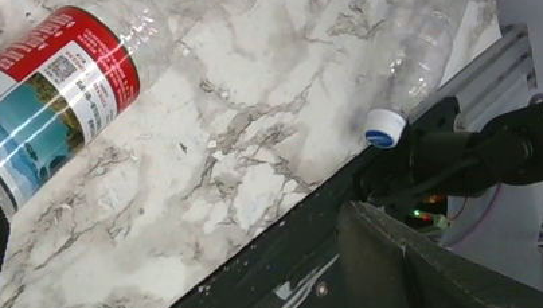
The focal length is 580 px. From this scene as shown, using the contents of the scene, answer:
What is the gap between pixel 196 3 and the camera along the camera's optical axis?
399 mm

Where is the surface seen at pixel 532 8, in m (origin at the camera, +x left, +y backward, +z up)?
(-0.329, -0.781, 0.185)

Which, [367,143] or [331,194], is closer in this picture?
[331,194]

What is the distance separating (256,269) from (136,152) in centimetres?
14.4

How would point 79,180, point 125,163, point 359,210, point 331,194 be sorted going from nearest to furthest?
point 359,210 → point 79,180 → point 125,163 → point 331,194

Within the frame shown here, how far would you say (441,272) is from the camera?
10.0cm

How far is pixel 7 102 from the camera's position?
0.806ft

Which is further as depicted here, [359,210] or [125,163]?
[125,163]

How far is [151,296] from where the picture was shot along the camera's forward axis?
0.378m

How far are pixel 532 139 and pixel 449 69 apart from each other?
7.44 inches

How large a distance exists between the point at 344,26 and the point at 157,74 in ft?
0.838

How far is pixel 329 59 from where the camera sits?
51.1 centimetres

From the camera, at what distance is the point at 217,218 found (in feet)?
1.378

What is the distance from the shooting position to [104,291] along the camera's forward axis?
0.353m

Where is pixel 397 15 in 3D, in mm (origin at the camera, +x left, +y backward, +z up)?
(-121, -588, 136)

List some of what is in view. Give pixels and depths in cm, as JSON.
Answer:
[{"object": "red-and-blue label", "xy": [27, 102], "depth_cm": 25.0}]

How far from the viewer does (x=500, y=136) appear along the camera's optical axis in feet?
1.692

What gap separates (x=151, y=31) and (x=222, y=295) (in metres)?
0.212
